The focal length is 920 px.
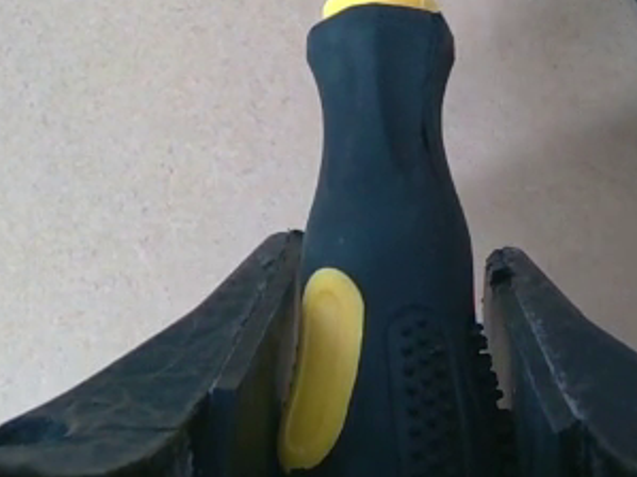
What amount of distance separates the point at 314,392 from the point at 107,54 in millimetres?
131

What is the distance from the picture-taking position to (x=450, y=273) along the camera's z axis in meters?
0.111

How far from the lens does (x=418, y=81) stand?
11.8 centimetres

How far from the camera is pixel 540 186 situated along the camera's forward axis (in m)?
0.179

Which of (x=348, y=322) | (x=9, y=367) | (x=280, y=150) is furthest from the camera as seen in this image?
(x=9, y=367)

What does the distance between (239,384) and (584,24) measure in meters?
0.111

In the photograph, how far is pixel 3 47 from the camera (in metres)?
0.227

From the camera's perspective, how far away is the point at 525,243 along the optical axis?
18.1cm

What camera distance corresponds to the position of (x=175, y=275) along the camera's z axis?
215 mm

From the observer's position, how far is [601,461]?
0.064 m

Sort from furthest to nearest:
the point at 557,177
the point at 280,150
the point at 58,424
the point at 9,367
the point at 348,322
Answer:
the point at 9,367 → the point at 280,150 → the point at 557,177 → the point at 348,322 → the point at 58,424

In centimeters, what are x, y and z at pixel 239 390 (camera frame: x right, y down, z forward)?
(-0.7, 1.5, 9.4)

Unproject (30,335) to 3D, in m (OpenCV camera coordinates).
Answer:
(-0.069, 0.023, 0.236)

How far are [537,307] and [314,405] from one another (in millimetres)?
29

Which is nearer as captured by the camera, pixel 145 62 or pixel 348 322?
pixel 348 322

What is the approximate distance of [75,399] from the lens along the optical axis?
0.299 feet

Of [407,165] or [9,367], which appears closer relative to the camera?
[407,165]

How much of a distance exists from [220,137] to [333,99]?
89mm

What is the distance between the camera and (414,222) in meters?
0.112

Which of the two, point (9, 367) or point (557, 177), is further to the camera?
point (9, 367)

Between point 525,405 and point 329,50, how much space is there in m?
0.052

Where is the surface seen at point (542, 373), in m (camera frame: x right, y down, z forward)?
(0.023, 0.014, 0.093)

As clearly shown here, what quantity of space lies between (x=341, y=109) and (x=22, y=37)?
132 millimetres
